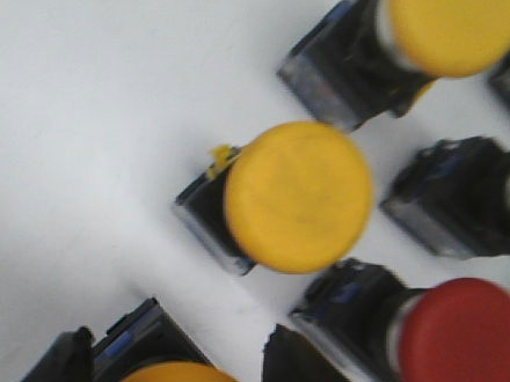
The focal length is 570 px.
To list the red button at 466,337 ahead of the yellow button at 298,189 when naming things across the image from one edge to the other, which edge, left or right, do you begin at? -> right
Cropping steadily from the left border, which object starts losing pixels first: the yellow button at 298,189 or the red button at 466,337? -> the yellow button
